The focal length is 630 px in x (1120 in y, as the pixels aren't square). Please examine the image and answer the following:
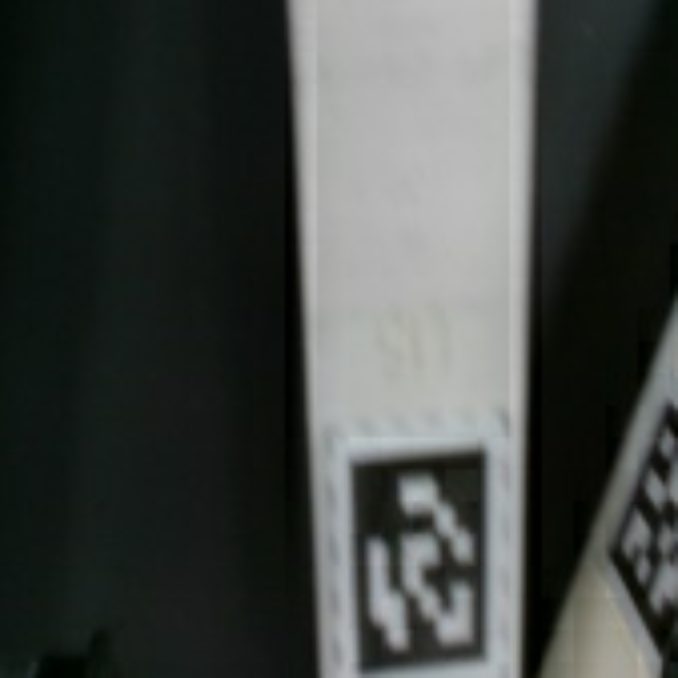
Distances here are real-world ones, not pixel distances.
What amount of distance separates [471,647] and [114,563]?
69mm

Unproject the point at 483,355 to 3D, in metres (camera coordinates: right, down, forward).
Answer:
(0.020, 0.001, 0.086)

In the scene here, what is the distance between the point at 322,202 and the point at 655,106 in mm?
67

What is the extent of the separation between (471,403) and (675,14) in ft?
0.19

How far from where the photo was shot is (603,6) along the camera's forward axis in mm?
108

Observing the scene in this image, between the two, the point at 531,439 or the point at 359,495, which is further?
the point at 531,439

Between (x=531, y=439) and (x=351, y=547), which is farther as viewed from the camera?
(x=531, y=439)

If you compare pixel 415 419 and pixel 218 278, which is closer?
pixel 415 419

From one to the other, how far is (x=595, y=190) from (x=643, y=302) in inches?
0.63

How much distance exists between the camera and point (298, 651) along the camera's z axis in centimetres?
12.7

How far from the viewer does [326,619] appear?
0.09m

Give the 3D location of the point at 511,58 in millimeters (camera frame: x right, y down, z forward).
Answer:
(21, -20, 79)

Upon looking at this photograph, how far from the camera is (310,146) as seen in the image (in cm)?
8.0

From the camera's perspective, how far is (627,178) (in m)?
0.11

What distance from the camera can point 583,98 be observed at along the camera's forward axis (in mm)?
111

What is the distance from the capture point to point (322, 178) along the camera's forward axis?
3.18 inches

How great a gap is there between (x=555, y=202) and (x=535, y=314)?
12 mm

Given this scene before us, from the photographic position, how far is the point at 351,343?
0.09 m

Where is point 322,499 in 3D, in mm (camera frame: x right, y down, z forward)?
(-2, 13, 89)

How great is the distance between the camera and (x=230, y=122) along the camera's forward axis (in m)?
0.11
